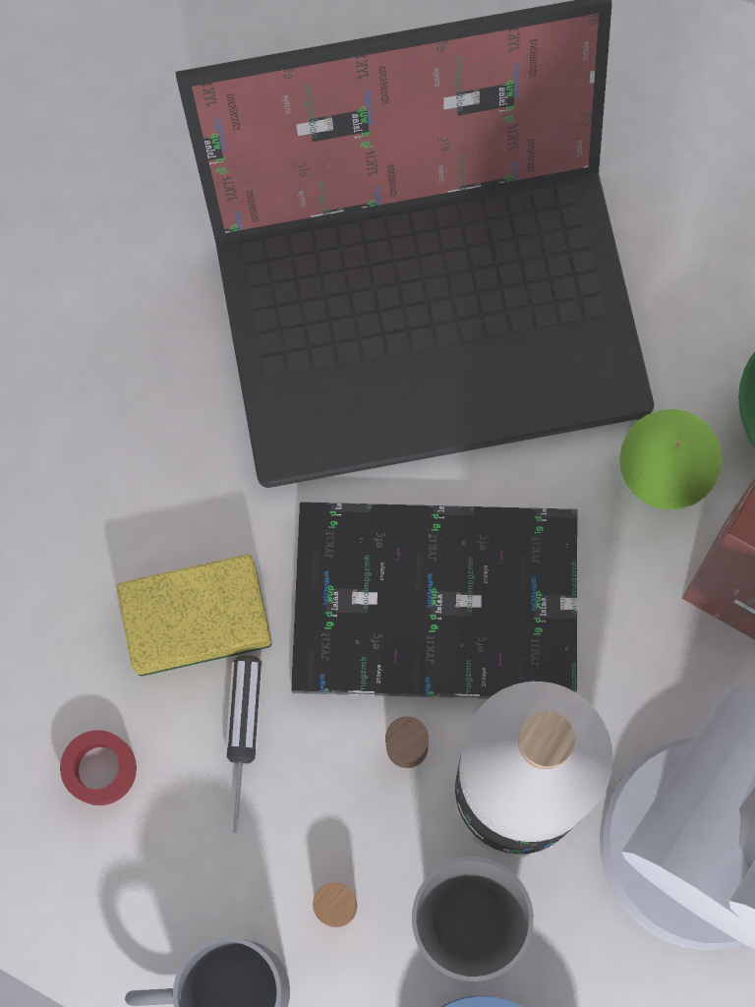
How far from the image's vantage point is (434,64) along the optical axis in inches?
48.27

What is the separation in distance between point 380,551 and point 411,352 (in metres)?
0.156

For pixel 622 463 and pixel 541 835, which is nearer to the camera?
pixel 541 835

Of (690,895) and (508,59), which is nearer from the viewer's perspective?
(690,895)

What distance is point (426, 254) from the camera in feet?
4.432

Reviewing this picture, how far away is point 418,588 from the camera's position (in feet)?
4.208

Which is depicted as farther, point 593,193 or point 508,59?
point 593,193

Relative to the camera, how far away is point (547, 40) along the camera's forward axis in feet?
4.020

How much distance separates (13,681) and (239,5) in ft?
1.870

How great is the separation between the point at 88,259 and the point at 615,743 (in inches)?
21.49

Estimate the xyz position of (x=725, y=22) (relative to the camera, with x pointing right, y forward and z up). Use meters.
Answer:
(0.279, 1.410, 0.385)

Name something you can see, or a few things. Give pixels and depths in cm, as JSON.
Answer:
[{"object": "sponge", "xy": [194, 615], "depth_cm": 126.3}, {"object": "laptop", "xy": [418, 241], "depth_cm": 135.3}]

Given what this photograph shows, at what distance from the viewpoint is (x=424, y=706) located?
50.13 inches

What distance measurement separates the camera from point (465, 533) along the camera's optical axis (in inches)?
50.89

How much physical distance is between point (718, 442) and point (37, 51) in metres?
0.626

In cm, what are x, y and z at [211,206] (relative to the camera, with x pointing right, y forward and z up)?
(-12.4, 131.9, 22.3)

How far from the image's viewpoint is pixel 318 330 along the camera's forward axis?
4.382 ft

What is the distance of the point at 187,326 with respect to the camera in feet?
4.437
